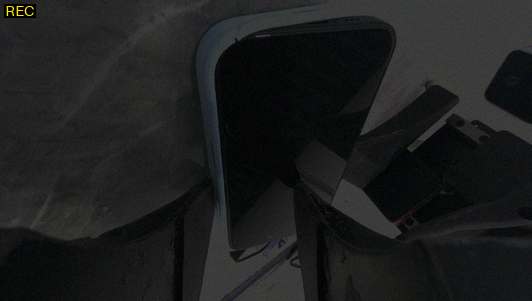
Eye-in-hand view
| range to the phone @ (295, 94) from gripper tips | 5.5 centimetres |
